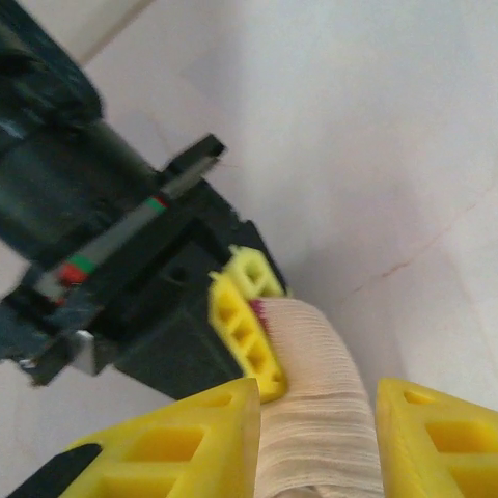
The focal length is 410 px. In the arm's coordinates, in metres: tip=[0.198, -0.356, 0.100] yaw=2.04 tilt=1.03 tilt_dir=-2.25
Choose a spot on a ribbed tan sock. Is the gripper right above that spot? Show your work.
Ribbed tan sock: at (310, 358)
Spot straight below the gripper: (443, 416)
Error right in the picture ≈ -0.037 m
Error up in the picture ≈ 0.021 m
Picture right, in the arm's axes = (cos(yaw), sin(yaw)) = (cos(2.04), sin(2.04)) = (-0.452, 0.892)
Picture up, in the arm's axes = (-sin(yaw), cos(yaw)) = (-0.892, -0.452)
Move = error right · picture right + error up · picture up = -0.037 · (-0.452, 0.892) + 0.021 · (-0.892, -0.452) = (-0.002, -0.042) m
Goal = tip + move = (0.198, -0.356) + (-0.002, -0.042) = (0.196, -0.398) m
Length of the move = √((-0.002)² + (-0.042)²) = 0.042 m
Lined up (within 0.02 m)? 0.042 ≥ 0.02, so no
